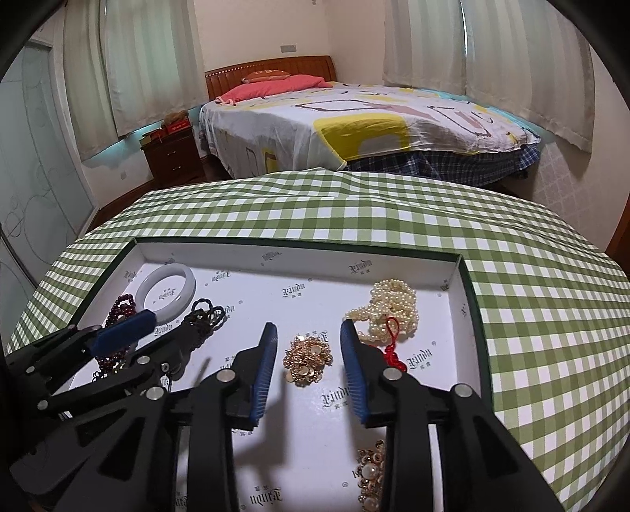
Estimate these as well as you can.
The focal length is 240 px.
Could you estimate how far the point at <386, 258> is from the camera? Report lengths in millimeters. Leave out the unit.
168

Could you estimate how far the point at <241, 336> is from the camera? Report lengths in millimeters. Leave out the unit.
165

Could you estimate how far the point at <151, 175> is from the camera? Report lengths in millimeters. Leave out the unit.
1860

